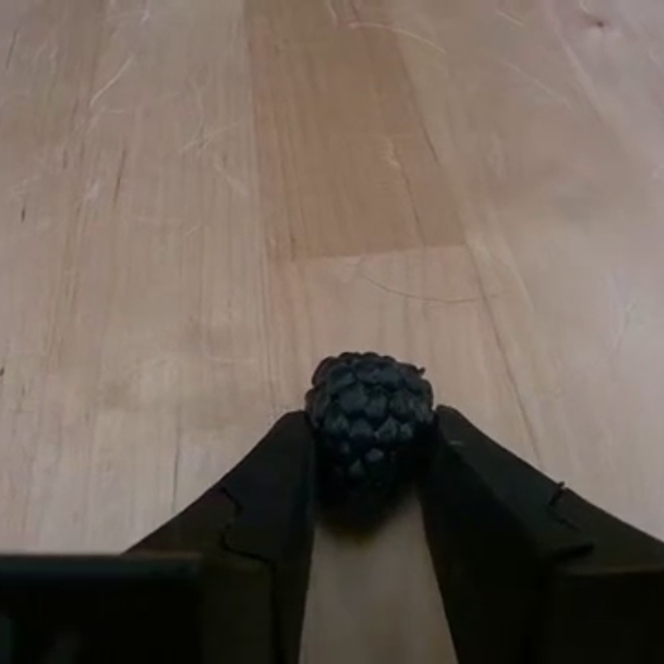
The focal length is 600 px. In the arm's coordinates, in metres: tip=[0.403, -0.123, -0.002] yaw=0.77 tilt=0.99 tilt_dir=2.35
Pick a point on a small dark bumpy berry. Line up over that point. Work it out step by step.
Small dark bumpy berry: at (367, 397)
Going straight down, the gripper lands at: (357, 442)
Gap right in the picture ≈ 0.001 m
Gap up in the picture ≈ 0.000 m
Picture right, in the arm's axes = (cos(yaw), sin(yaw)) = (cos(0.77), sin(0.77)) = (0.718, 0.696)
Picture up, in the arm's axes = (-sin(yaw), cos(yaw)) = (-0.696, 0.718)
Move = gap right × picture right + gap up × picture up = 0.001 × (0.718, 0.696) + 0.000 × (-0.696, 0.718) = (0.001, 0.001) m
Target = tip + move = (0.403, -0.123) + (0.001, 0.001) = (0.404, -0.122) m
Distance to move = √(0.001² + 0.001²) = 0.001 m
Lined up already (within 0.02 m)? 0.001 < 0.02, so yes
